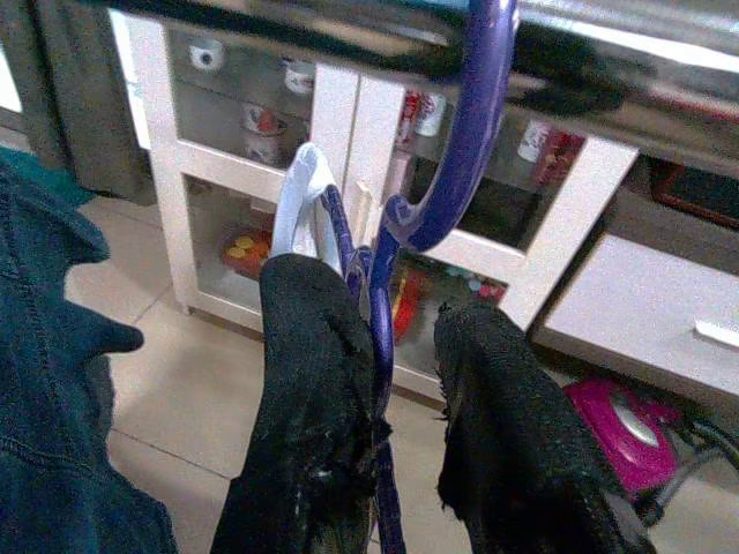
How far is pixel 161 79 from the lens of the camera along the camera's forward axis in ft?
2.430

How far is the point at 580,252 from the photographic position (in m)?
0.706

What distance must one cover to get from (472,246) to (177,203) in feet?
1.877

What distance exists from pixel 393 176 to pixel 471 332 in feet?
2.226

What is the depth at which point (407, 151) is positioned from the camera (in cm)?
71.0

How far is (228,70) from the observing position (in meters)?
0.776

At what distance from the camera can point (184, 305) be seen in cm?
113.9

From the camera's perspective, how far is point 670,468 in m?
0.882

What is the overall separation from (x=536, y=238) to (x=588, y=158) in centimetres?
13.8

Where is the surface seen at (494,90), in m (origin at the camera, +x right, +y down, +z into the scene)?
(0.018, -0.026, 0.067)

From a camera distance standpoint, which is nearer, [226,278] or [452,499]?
[452,499]

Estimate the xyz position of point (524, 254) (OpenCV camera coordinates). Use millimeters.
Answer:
(239, -24, 713)

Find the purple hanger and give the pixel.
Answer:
(457,149)

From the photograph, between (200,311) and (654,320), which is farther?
(200,311)

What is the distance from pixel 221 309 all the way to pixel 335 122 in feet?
2.045

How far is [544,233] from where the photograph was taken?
675 mm

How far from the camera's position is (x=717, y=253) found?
2.063 ft

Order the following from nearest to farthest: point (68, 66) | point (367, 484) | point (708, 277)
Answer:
point (367, 484), point (708, 277), point (68, 66)
